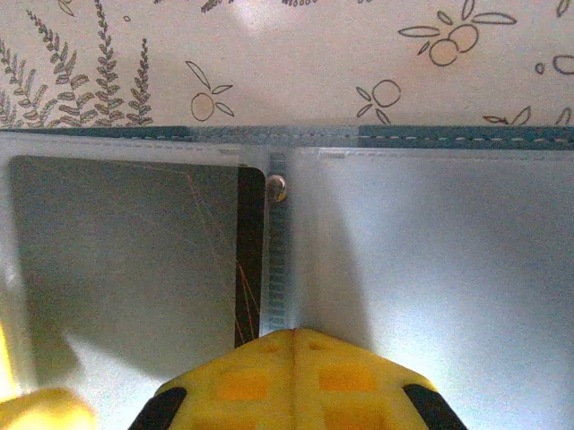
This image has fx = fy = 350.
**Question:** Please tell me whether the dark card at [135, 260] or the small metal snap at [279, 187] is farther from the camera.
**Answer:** the dark card

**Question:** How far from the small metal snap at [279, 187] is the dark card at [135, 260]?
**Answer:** approx. 5.2 cm

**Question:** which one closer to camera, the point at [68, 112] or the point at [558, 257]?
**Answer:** the point at [558, 257]

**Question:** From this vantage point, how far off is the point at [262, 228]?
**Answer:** approx. 8.5 cm

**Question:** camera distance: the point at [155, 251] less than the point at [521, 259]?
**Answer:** no

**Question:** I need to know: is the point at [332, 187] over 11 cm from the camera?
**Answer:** no

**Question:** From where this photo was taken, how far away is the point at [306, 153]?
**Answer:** approx. 7.9 cm

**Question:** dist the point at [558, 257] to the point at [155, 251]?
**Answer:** approx. 9.3 cm

